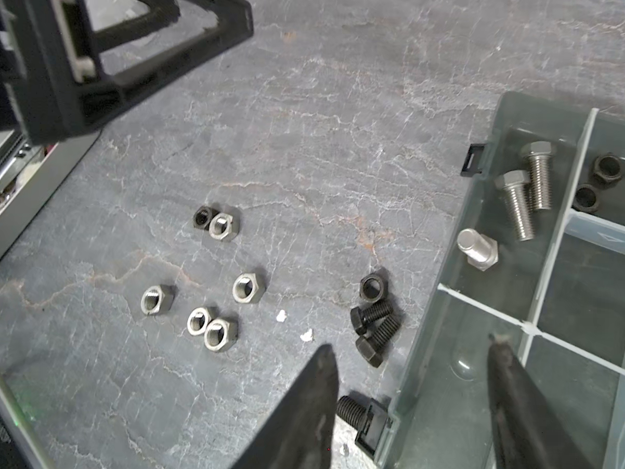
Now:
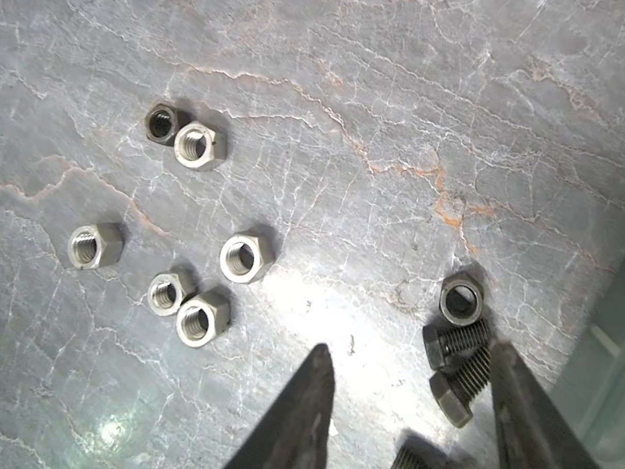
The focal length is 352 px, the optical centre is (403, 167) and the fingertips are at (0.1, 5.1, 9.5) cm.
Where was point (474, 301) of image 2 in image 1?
[380, 289]
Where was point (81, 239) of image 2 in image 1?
[149, 295]
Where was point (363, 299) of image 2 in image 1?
[318, 303]
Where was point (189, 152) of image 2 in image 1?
[217, 230]
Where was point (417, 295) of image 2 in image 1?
[350, 294]
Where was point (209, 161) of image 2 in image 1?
[228, 234]
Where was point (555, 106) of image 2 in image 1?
[418, 171]
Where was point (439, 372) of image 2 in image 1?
[361, 337]
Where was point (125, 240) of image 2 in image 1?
[174, 295]
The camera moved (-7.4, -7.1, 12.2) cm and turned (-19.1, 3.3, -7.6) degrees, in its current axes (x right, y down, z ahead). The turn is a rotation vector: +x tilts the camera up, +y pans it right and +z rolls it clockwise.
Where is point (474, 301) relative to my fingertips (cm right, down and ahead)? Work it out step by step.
Same point in image 1: (380, 289)
Lens distortion: small
With the camera's turn undone = (380, 289) rotated by (19.1, -3.3, 7.6) degrees = (354, 163)
Disparity in y = 163 - 301 = -138 px
Pixels from centre = 163 - 167 = -4 px
Depth = (focal length * move down - pixels from centre * move ahead) / disparity = (352 * (-7.1) - (-4) * 12.2) / (-138) = (-2499.2 - (-48.8)) / (-138) = -2450.4 / (-138) = 17.8 cm
Right of the camera: about 3.6 cm
Down from the camera: about 6.3 cm
Offset = (right, down, depth) - fingertips = (3.6, 6.3, 17.8) - (0.1, 5.1, 9.5) = (3.5, 1.2, 8.3) cm
Between the fingers? no
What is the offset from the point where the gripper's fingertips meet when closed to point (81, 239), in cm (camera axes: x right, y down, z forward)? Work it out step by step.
Same point in image 1: (149, 295)
Lens distortion: small, but non-square pixels can throw off triangulation
Depth: about 20.4 cm
Right of the camera: about -18.8 cm
Down from the camera: about 3.9 cm
Offset = (right, down, depth) - fingertips = (-18.8, 3.9, 20.4) - (0.1, 5.1, 9.5) = (-18.9, -1.2, 10.9) cm
Between the fingers? no
